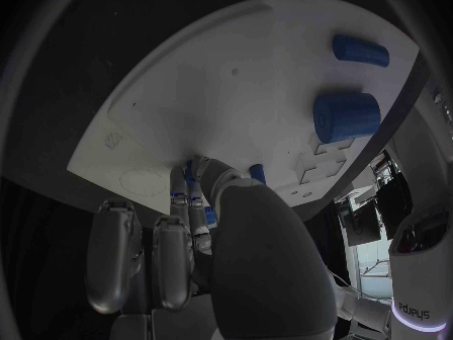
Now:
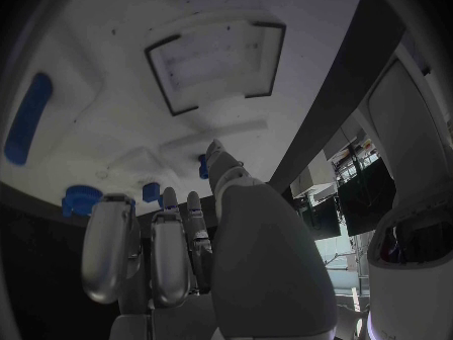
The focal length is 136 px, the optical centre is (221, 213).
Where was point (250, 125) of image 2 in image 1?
[321, 177]
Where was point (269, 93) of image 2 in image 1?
[335, 173]
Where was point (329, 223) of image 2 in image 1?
[369, 227]
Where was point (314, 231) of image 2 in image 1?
[356, 235]
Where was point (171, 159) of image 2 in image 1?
[278, 193]
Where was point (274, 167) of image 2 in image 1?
[327, 190]
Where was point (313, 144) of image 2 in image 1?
[352, 174]
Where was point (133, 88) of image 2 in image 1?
[282, 169]
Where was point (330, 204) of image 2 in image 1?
[370, 208]
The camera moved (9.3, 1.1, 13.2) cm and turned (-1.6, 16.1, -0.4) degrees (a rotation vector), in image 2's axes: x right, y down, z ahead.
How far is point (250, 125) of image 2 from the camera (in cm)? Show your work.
Same point in image 1: (321, 177)
Lens distortion: too large to triangulate
Depth ≈ 12.3 cm
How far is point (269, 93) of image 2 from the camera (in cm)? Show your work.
Same point in image 1: (335, 173)
Lens distortion: too large to triangulate
Depth ≈ 7.5 cm
